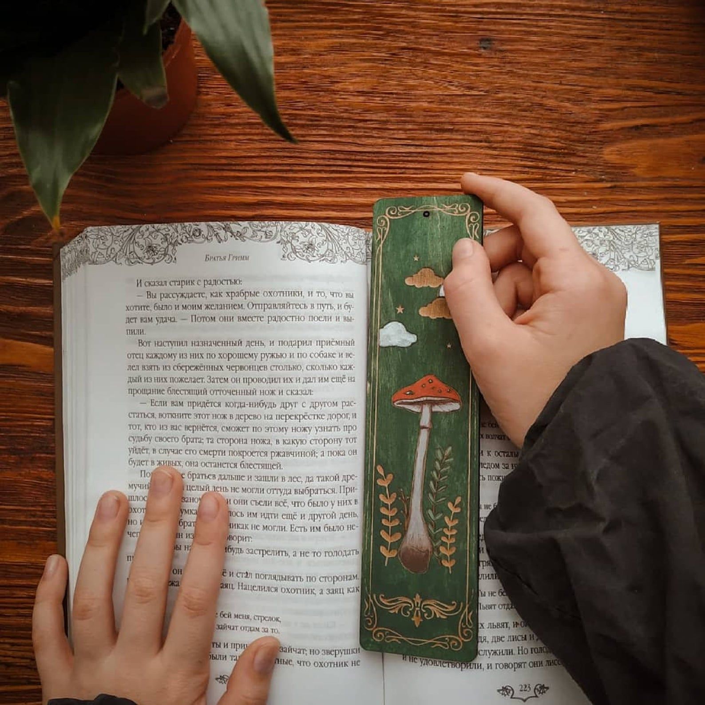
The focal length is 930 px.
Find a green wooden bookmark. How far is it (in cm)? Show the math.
Location: (420, 439)
Edge pixels: (417, 200), (420, 654)
Span in pixels = √((420 − 417)² + (654 − 200)²) = 454 px
Physical span ≈ 18.2 cm
Distance from the camera = focal length × physical span ÷ span in pixels = 930 × 18.2 ÷ 454 = 37.3 cm
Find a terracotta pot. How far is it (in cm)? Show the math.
Location: (149, 120)
Edge pixels: (116, 153), (193, 53)
Span in pixels = √((193 − 116)² + (153 − 53)²) = 126 px
Physical span ≈ 5.0 cm
Distance from the camera = focal length × physical span ÷ span in pixels = 930 × 5.0 ÷ 126 = 36.9 cm
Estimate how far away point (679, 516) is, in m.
0.319
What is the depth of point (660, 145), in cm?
39.0
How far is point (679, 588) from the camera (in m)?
0.315
